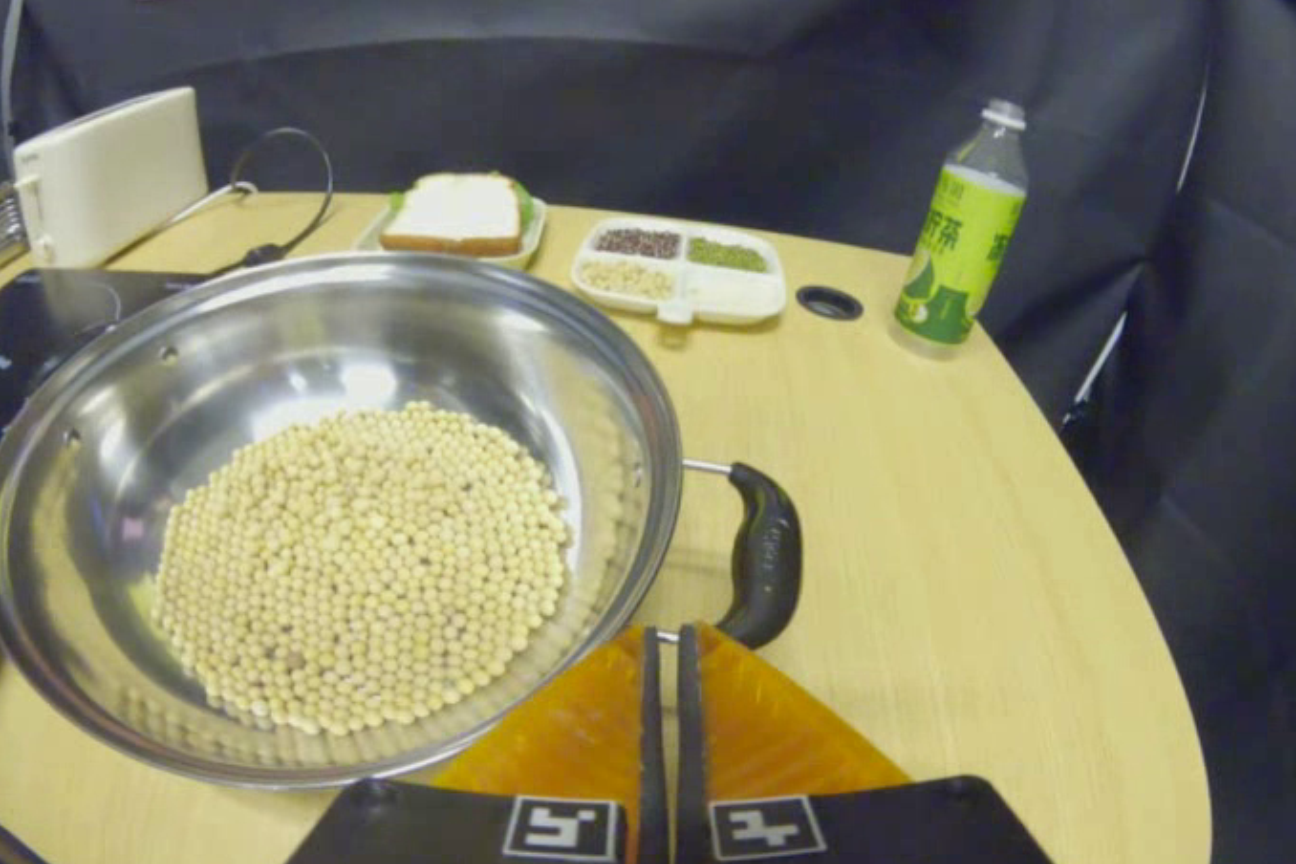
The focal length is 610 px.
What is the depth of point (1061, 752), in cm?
16.3
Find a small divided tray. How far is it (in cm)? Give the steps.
Location: (650, 281)
Edge pixels: (571, 262), (784, 283)
Size in pixels = √((784 − 571)² + (283 − 262)²) = 214 px
Physical size ≈ 16.2 cm
Distance from the camera = focal length × physical size ÷ size in pixels = 610 × 16.2 ÷ 214 = 46.2 cm
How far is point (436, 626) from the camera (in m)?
0.188
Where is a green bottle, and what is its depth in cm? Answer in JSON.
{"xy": [983, 186], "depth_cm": 33.7}
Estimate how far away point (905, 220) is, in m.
0.698
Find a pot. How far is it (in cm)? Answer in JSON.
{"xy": [302, 339], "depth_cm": 26.7}
